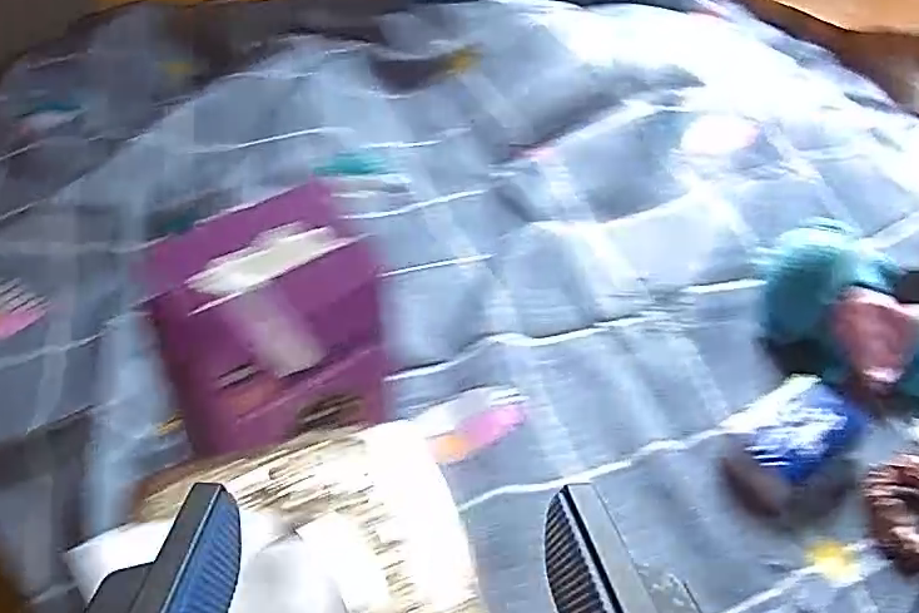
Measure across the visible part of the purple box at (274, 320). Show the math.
Real span ≈ 10.0 cm
Endpoints: (159, 355), (380, 290)
Span in the image = √((380 − 159)² + (355 − 290)²) = 230 px
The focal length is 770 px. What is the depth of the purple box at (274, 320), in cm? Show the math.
Distance from the camera = focal length × real span / span in the image = 770 × 10.0 / 230 = 33.5 cm
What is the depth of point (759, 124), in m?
0.619
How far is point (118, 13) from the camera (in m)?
0.888
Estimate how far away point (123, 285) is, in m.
0.559
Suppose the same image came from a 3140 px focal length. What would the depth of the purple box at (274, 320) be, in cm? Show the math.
Distance from the camera = focal length × real span / span in the image = 3140 × 10.0 / 230 = 136.5 cm
